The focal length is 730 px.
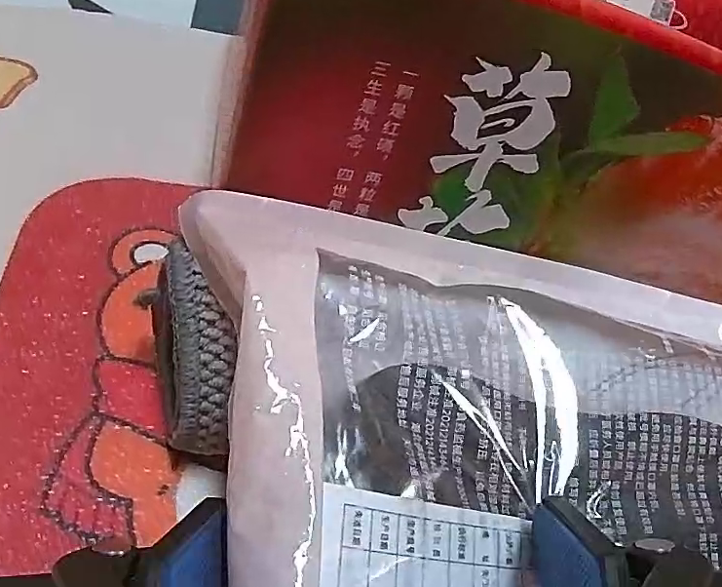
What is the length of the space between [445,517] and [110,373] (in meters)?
0.113

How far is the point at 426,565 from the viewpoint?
0.128m

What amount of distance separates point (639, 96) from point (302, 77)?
0.268 ft

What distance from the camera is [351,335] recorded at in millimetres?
147

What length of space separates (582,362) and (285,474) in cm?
7.3

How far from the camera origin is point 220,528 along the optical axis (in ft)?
0.422

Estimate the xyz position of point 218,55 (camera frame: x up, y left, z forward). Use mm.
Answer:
(124, 74, 360)

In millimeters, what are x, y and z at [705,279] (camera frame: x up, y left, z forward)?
(6, -108, 210)

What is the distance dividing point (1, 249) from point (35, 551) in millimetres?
110

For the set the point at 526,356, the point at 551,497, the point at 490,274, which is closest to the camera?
the point at 551,497

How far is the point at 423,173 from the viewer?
17.8 cm

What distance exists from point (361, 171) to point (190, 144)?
0.140 meters

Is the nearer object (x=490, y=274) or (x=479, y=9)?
(x=479, y=9)

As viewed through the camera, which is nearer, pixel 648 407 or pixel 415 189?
pixel 648 407

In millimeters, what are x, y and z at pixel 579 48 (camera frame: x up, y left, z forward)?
(57, -50, 157)

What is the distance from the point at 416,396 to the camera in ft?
0.462

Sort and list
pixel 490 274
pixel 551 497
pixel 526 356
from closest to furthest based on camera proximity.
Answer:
pixel 551 497, pixel 526 356, pixel 490 274

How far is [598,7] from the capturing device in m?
0.152

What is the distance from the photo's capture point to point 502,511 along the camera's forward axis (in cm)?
13.7

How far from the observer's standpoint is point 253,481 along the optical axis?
0.128 metres

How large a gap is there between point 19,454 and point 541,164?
0.154 metres

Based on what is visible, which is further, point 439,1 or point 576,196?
point 576,196

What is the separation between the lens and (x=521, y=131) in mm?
171
